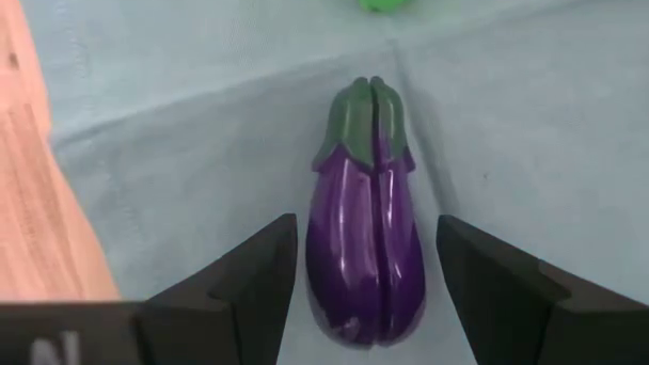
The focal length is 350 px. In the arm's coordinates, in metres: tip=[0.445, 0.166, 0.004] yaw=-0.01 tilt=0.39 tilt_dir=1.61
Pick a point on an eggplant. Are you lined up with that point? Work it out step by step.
Eggplant: at (364, 219)
Going straight down, the gripper lands at: (374, 233)
Error right in the image: about -0.004 m
Error up in the image: about 0.006 m
Image right, in the arm's axes = (cos(yaw), sin(yaw)) = (cos(-0.01), sin(-0.01)) = (1.000, -0.010)
Image up, in the arm's axes = (-sin(yaw), cos(yaw)) = (0.010, 1.000)
Move = error right * image right + error up * image up = -0.004 * (1.000, -0.010) + 0.006 * (0.010, 1.000) = (-0.004, 0.006) m
New position = tip + move = (0.445, 0.166) + (-0.004, 0.006) = (0.441, 0.172) m
Length of the move = sqrt((-0.004)^2 + 0.006^2) = 0.007 m
Lined up (within 0.02 m)? 0.007 < 0.02, so yes
